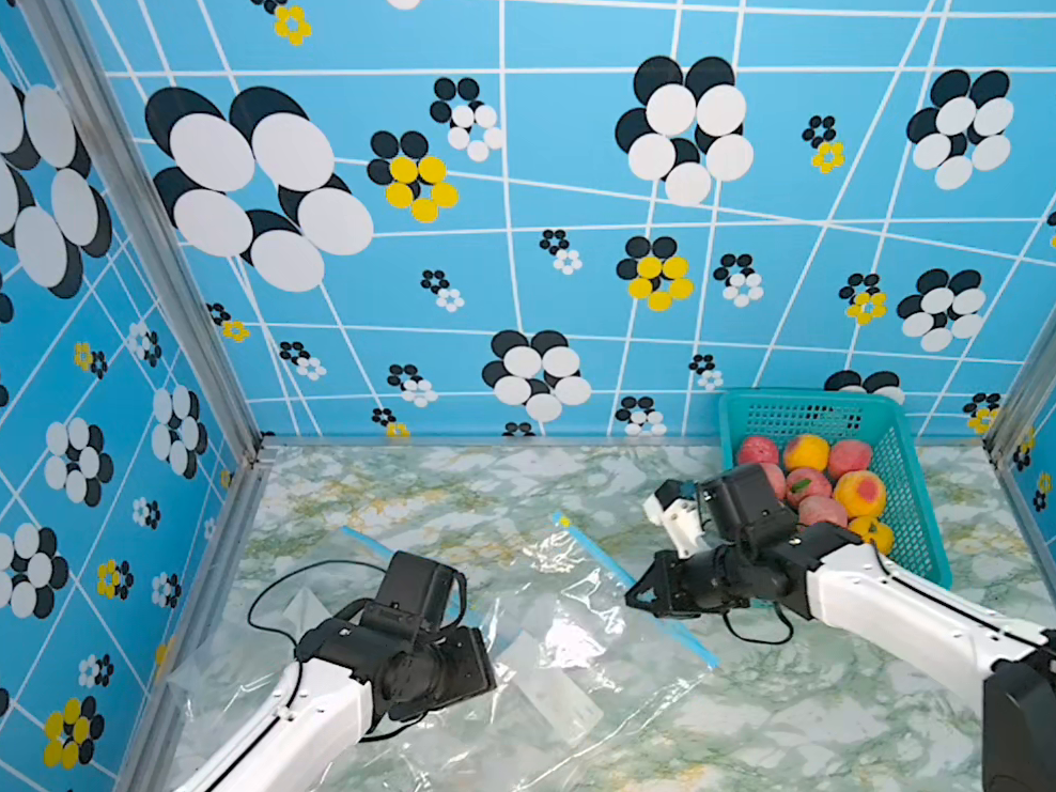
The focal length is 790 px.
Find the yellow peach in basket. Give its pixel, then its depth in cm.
(809, 451), 114.3 cm
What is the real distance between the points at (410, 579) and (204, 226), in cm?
62.0
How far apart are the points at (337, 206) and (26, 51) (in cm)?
32.6
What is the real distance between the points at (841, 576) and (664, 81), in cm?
59.4
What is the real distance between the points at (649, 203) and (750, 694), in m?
0.619
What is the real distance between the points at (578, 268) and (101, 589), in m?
0.704
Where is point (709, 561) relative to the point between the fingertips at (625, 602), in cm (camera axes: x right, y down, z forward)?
7.7, -5.3, -10.7
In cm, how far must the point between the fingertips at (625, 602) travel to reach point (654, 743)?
17.6
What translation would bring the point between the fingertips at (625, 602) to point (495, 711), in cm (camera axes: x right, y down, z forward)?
-14.9, 12.6, 0.7
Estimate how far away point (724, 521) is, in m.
0.752
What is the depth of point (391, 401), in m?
1.218
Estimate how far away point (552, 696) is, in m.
0.904
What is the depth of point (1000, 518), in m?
1.134
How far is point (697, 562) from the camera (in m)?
0.797
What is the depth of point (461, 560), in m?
1.094
